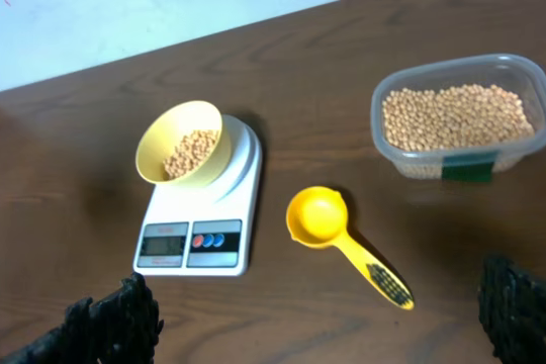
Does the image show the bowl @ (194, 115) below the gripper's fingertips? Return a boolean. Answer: False.
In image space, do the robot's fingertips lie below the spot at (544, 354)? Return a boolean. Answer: False.
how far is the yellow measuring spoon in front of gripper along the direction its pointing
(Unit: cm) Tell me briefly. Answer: Roughly 24 centimeters ahead of the tips.
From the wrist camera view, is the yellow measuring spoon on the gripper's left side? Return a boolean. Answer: False
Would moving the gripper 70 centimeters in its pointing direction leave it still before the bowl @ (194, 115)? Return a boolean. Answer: False
